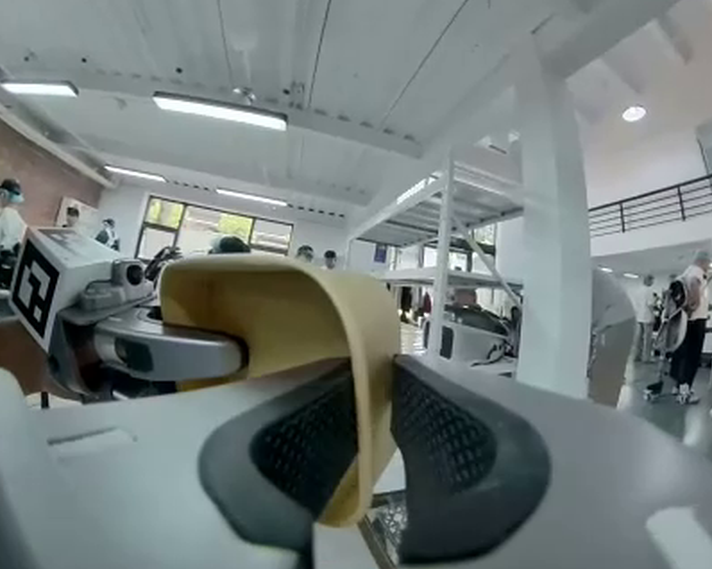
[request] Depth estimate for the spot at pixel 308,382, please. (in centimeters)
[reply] about 9.2 centimeters
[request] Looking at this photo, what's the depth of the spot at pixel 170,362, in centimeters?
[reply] about 15.8 centimeters
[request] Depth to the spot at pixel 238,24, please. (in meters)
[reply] about 1.251 meters
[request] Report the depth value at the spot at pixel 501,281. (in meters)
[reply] about 1.162 meters
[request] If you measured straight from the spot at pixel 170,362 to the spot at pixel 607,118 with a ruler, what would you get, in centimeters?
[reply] about 621.2 centimeters
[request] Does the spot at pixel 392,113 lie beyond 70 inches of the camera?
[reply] yep
